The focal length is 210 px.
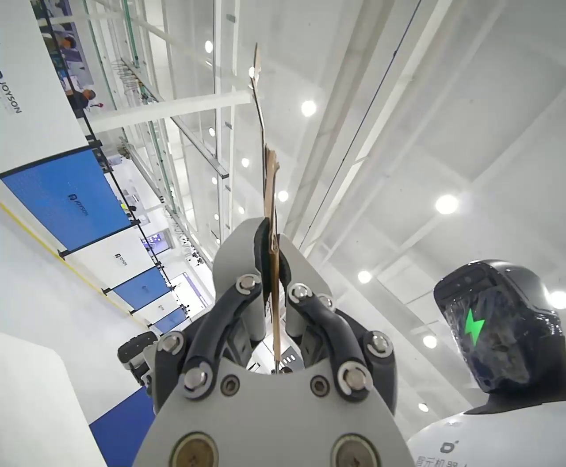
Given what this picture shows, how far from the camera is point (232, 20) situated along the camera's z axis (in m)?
3.036

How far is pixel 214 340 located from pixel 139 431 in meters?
1.182

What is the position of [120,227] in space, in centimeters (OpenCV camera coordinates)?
(-237.2, -18.6, 315.4)

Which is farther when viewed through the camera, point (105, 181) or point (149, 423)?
point (105, 181)

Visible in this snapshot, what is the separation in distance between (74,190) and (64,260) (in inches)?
45.27

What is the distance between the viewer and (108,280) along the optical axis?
3.647 m

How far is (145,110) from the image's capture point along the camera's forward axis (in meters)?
2.471

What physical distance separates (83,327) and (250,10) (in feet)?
17.407

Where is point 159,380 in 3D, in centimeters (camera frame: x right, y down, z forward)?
(-3.6, 4.4, 6.4)

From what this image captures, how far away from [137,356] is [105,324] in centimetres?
377.7

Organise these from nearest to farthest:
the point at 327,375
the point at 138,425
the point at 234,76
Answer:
the point at 327,375, the point at 138,425, the point at 234,76

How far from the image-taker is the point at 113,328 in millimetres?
3285

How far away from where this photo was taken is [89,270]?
10.671 feet

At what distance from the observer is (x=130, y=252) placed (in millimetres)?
3592

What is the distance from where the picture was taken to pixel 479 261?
363 mm

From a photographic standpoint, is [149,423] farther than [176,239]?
No

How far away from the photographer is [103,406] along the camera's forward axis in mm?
1853

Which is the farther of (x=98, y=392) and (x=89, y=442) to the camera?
(x=98, y=392)

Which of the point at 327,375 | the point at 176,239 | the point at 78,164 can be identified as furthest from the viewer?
the point at 176,239

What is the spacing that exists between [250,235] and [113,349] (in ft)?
12.750

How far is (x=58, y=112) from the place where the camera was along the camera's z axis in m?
1.836

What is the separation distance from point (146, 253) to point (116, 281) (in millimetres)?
732

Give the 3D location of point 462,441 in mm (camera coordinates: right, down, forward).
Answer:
(214, 232, 210)
